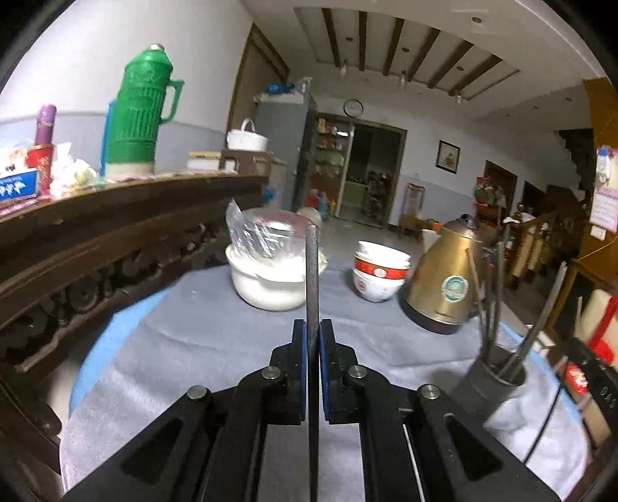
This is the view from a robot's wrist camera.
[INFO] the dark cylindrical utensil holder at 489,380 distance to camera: 17 centimetres
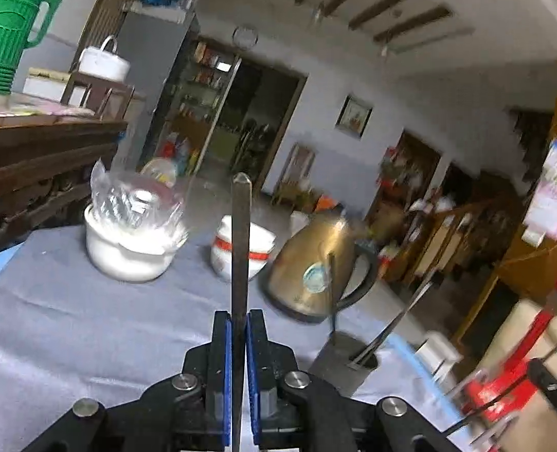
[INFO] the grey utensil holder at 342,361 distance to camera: 35 centimetres
